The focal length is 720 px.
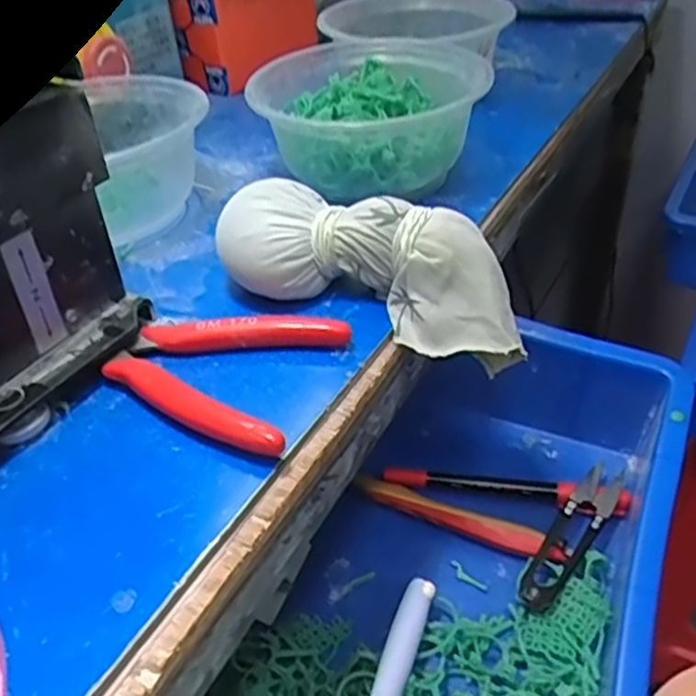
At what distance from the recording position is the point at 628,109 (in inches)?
32.00

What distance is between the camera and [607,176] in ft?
2.814

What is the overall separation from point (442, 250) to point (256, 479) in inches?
4.99

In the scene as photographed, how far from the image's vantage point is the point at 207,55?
1.846 ft

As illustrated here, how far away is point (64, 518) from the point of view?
0.251 meters

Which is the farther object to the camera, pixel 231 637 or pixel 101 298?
pixel 101 298

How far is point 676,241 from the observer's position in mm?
641

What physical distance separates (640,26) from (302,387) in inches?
20.91

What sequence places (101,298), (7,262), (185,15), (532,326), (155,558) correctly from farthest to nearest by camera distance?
(185,15) → (532,326) → (101,298) → (7,262) → (155,558)

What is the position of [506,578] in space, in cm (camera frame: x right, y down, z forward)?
(8.5, 12.3, 38.6)

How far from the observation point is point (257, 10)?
1.816 feet

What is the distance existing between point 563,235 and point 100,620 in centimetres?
86.6

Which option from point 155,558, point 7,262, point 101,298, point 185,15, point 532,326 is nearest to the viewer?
point 155,558

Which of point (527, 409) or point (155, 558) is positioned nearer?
point (155, 558)

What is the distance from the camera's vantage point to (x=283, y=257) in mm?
320

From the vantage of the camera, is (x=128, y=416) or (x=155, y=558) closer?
(x=155, y=558)

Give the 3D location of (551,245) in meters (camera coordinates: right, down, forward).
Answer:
(0.279, -0.140, 0.990)

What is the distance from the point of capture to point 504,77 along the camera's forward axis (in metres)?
0.571

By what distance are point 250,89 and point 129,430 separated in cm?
21.5

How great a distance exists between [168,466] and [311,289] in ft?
0.366

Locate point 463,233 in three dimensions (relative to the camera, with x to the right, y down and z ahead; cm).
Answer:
(5.1, -5.0, 31.7)

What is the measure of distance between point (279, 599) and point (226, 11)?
1.359 feet

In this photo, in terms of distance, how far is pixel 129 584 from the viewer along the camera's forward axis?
0.749ft
